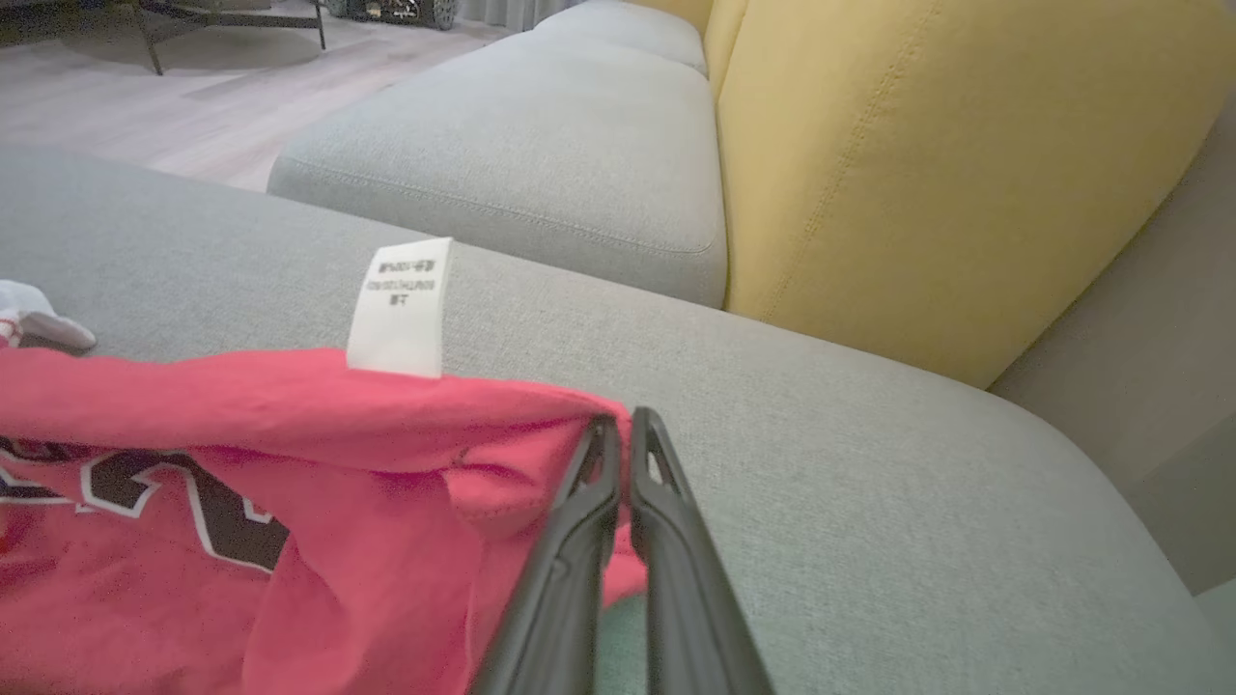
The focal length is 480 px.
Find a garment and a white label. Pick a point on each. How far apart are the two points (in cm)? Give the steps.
Garment: at (122, 524), depth ≈ 15.7 cm
White label: at (397, 319), depth ≈ 11.1 cm
Gap across the image ≈ 13.6 cm
Depth gap = 15.7 - 11.1 = 4.6 cm
Straight-line distance = √(gap across the image² + depth gap²) = √(13.6² + 4.6²) = 14.4 cm
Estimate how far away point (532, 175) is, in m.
0.556
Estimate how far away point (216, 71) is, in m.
1.592
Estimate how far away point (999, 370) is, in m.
0.524
